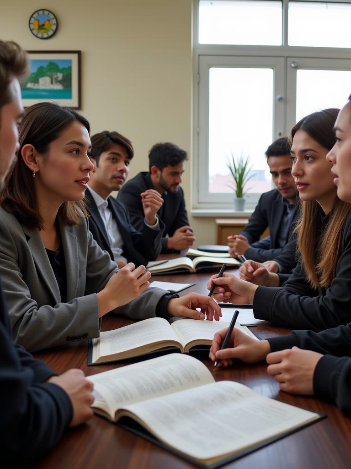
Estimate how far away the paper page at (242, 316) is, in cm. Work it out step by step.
Opposite edges: (220, 317), (264, 321)
Physical size ≈ 14.2 cm
Size in pixels = √((264 − 220)² + (321 − 317)²) = 44 px
Focal length ≈ 500 px
Depth = focal length × physical size ÷ size in pixels = 500 × 14.2 ÷ 44 = 161.4 cm
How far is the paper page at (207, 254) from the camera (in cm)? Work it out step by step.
Opposite edges: (186, 252), (229, 257)
Physical size ≈ 26.0 cm
Size in pixels = √((229 − 186)² + (257 − 252)²) = 43 px
Depth = focal length × physical size ÷ size in pixels = 500 × 26.0 ÷ 43 = 302.3 cm
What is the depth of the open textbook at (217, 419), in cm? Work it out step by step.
Opposite edges: (89, 377), (320, 419)
Physical size ≈ 39.5 cm
Size in pixels = √((320 − 89)² + (419 − 377)²) = 235 px
Depth = focal length × physical size ÷ size in pixels = 500 × 39.5 ÷ 235 = 84.0 cm
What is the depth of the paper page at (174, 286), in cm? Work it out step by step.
Opposite edges: (150, 283), (191, 286)
Physical size ≈ 16.8 cm
Size in pixels = √((191 − 150)² + (286 − 283)²) = 41 px
Depth = focal length × physical size ÷ size in pixels = 500 × 16.8 ÷ 41 = 204.9 cm
